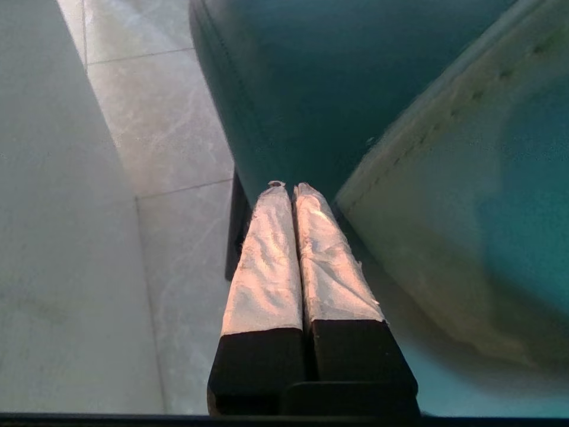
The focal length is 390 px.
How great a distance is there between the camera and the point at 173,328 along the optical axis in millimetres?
742

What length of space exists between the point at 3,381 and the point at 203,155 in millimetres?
870

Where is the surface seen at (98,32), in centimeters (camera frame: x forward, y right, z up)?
(136.2, -68.1, 66.4)

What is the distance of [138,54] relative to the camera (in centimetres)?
129.4

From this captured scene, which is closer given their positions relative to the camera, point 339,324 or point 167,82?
point 339,324

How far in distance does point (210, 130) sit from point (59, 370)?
2.910 feet

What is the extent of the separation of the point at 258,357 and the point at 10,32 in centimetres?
38.3

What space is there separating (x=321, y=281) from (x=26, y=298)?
0.249 meters

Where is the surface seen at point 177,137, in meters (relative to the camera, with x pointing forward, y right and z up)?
(1.065, -0.302, 0.212)

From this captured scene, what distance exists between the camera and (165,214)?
90.5 centimetres

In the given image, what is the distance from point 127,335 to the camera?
52.5 centimetres

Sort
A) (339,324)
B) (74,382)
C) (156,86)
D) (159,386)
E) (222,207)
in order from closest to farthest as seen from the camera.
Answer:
1. (339,324)
2. (74,382)
3. (159,386)
4. (222,207)
5. (156,86)

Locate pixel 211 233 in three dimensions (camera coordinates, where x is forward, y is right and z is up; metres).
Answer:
(0.882, -0.169, -0.048)

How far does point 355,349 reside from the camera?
7.4 centimetres

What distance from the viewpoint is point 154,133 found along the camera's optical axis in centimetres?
106.8

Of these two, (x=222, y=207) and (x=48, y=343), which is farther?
(x=222, y=207)

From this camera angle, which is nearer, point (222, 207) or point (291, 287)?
point (291, 287)

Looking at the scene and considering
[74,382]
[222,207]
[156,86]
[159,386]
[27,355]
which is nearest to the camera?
[27,355]

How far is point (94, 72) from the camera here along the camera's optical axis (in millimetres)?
1214

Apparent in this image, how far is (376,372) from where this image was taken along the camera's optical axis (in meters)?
0.069

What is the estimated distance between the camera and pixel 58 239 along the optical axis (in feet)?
1.103

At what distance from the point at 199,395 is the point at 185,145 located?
2.126 ft

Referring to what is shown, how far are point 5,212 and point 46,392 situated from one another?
0.128 metres
